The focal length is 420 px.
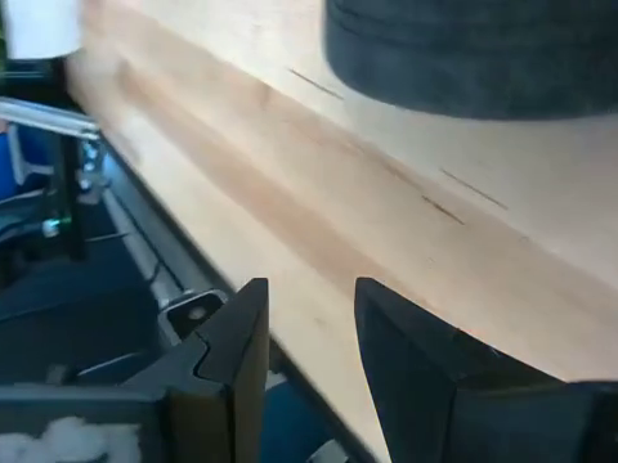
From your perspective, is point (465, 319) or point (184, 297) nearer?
point (465, 319)

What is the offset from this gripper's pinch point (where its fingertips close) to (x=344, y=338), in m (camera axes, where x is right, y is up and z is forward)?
(0.015, -0.035, 0.102)

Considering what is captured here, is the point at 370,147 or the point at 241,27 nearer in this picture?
the point at 370,147

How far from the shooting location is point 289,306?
24.4 cm

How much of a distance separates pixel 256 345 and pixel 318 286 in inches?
5.48

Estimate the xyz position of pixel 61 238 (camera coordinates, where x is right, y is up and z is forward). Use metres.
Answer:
(-0.383, -0.011, 0.617)

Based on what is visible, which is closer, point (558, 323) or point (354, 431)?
point (558, 323)

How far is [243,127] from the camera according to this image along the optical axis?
236 millimetres

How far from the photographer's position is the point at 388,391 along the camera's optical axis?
84 mm

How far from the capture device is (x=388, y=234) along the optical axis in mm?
174

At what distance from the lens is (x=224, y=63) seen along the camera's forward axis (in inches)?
9.31

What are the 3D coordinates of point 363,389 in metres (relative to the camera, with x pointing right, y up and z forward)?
(0.027, -0.078, 0.209)

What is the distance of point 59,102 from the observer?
50.4cm

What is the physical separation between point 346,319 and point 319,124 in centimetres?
9.4

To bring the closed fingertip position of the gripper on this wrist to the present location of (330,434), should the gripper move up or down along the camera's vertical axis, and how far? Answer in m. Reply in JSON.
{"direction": "down", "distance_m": 0.099}

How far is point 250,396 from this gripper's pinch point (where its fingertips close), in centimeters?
4.0

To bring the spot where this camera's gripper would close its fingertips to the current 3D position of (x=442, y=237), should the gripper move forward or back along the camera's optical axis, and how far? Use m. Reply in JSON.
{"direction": "forward", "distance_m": 0.046}

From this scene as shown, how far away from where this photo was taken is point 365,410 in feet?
0.696

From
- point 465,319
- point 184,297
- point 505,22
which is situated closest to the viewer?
point 505,22

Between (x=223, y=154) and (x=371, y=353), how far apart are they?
0.197 m

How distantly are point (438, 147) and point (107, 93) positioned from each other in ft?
1.242

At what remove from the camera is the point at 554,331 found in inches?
5.24

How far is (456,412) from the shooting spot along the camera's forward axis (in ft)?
0.198

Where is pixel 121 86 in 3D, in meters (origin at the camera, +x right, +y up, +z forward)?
(-0.173, 0.134, 0.373)

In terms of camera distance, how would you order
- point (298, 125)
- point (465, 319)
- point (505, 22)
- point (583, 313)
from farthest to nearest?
point (298, 125) > point (465, 319) > point (583, 313) > point (505, 22)

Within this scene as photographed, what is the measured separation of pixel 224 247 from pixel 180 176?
0.073 m
